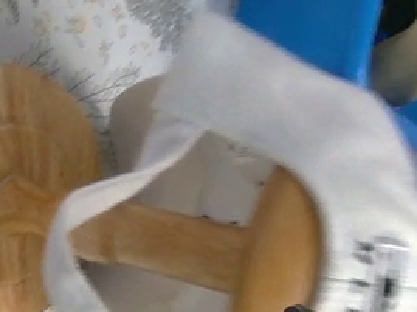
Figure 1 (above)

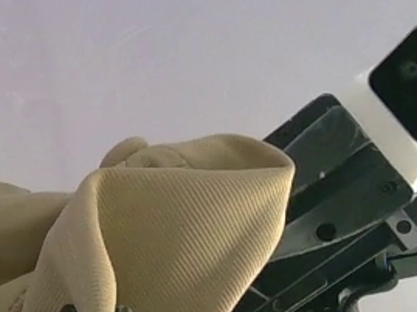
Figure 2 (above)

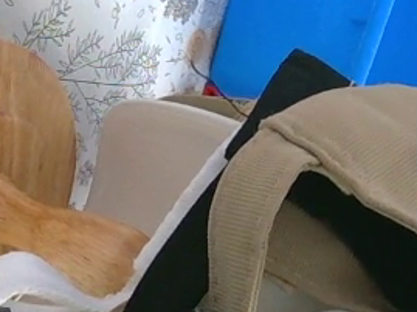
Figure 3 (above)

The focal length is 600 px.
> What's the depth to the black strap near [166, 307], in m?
0.144 m
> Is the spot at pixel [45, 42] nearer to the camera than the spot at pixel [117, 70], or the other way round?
The spot at pixel [45, 42]
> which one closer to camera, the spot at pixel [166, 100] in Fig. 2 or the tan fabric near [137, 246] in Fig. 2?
The tan fabric near [137, 246] in Fig. 2
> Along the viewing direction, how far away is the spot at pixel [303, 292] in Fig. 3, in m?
0.156 m
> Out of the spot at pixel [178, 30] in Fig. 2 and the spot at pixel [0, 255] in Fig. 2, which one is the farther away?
The spot at pixel [178, 30] in Fig. 2
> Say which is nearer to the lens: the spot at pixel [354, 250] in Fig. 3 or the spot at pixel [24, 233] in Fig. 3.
The spot at pixel [354, 250] in Fig. 3
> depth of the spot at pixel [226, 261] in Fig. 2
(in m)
0.155 m
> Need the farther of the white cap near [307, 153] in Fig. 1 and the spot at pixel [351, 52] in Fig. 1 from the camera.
The spot at pixel [351, 52] in Fig. 1
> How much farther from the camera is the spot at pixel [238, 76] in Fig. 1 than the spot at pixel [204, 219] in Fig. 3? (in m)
0.049 m
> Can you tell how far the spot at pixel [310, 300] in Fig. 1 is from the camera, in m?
0.177 m
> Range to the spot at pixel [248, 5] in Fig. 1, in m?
0.529 m
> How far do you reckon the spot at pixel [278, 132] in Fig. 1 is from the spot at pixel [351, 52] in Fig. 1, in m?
0.271 m
